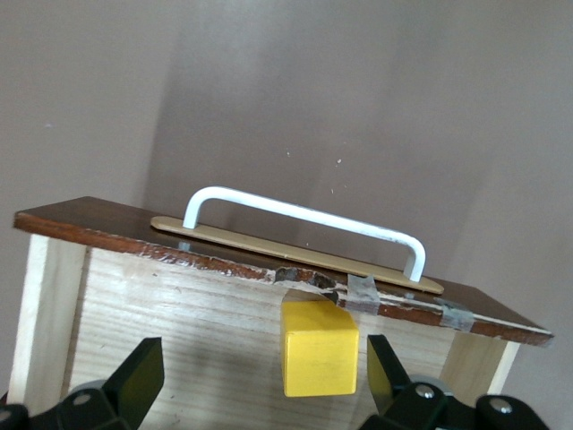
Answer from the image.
which nearer the spot at [16, 379] or the spot at [535, 167] = the spot at [16, 379]
more distant: the spot at [41, 153] or the spot at [120, 324] = the spot at [41, 153]
the spot at [215, 89] camera depth = 33.9 cm
the spot at [55, 151] depth (from camera) = 34.2 cm
the spot at [12, 139] distance from lens = 33.6 cm
line length the spot at [215, 89] to the spot at [535, 167] = 35.8 cm
